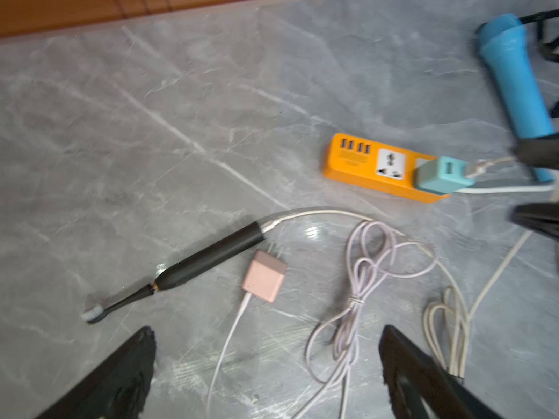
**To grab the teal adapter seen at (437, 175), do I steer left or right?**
Right.

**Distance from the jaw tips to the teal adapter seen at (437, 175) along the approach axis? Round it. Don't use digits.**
Eighteen centimetres.

